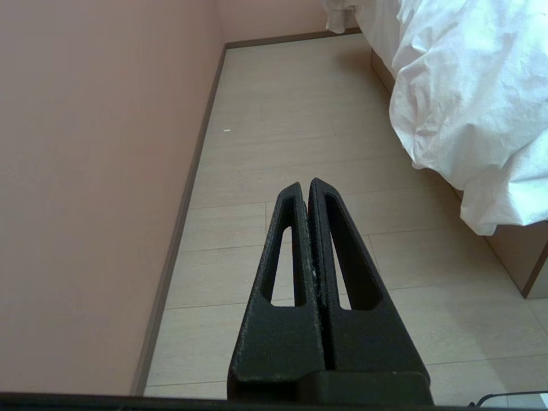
> Check whether the distance from the camera to the surface at 525,94 is below 30 centimeters. Write 1 for yes and 0 for no.
0
> Which has the lower depth value, the surface at 164,303 or the surface at 527,145?
the surface at 527,145
> The surface at 465,45 or the surface at 524,379: which one is farther away from the camera?
the surface at 524,379
> Looking at this photo, what's the depth of the surface at 475,197?
~57.5 centimeters
> Work out how far the surface at 334,101 is from the camera's viewpoint.
~174.0 centimeters
> what is distance between the surface at 525,94 and the surface at 475,197
~17.1 centimeters
